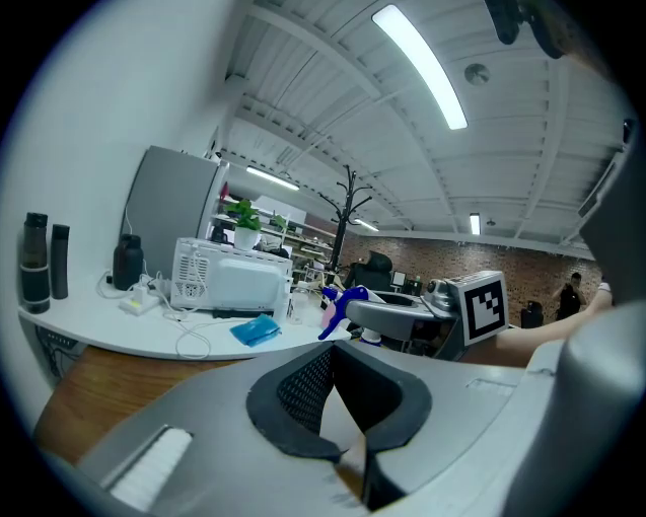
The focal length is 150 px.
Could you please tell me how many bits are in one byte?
Eight bits.
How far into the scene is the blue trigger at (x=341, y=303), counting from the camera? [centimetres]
The depth is 19 cm.
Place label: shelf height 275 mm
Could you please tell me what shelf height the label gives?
The label gives a shelf height of 275 mm.
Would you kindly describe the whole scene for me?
This is an indoor room with a white ceiling, bright strip lights and a brick wall at the back. A white counter on the left holds a microwave, dark bottles, cables and a blue packet, with a spray bottle with a blue trigger nearby. The gripper fills the lower part of the view, and a person stands in the background on the right.
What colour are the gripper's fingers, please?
Mostly black.
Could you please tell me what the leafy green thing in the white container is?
It is a potted plant.
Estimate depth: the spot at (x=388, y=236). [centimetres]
Depth: 462 cm.
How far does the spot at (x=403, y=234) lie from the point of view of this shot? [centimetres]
423 cm.
